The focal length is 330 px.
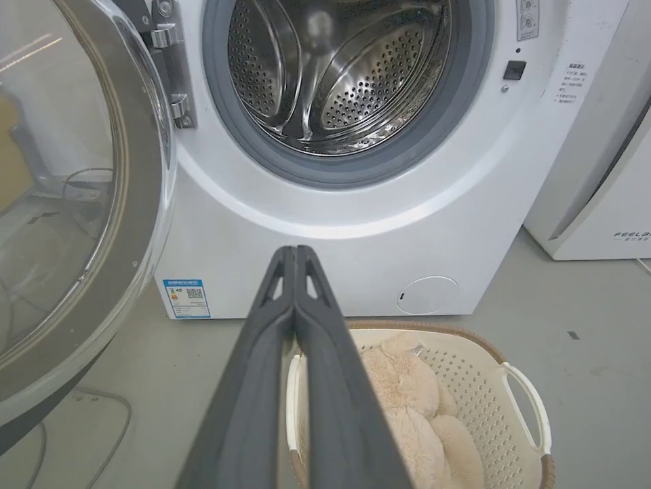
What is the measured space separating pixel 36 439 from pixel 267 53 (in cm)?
82.1

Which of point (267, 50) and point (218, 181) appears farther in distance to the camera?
point (267, 50)

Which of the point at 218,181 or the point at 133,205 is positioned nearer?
the point at 133,205

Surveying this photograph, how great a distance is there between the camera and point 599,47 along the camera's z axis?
380 millimetres

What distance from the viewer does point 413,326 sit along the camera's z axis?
51.5 centimetres

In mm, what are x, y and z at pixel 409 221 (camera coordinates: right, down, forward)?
(129, -36, 524)

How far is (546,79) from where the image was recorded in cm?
40.4

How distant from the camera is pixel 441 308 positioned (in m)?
0.671

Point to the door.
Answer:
(138,204)

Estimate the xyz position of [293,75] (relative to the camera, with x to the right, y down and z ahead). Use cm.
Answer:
(-7.4, -37.9, 72.8)

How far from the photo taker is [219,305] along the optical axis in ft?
2.021

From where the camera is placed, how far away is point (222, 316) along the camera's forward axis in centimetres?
63.8

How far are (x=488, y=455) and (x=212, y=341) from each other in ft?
1.585

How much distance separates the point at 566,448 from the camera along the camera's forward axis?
53.4 cm

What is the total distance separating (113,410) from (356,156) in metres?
0.569

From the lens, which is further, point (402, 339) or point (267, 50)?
point (267, 50)

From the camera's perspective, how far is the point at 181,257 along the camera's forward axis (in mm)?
530

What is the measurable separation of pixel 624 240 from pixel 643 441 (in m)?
0.483
